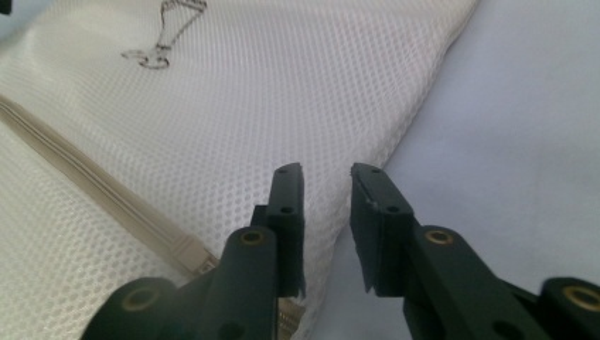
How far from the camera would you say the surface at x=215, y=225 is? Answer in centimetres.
12.3 centimetres.

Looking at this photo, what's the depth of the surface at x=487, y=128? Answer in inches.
5.4 inches.

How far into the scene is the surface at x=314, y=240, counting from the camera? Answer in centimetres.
10.1 centimetres or so.

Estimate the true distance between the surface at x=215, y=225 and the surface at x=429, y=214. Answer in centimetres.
Roughly 8.5 centimetres.

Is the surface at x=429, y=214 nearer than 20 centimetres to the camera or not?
yes

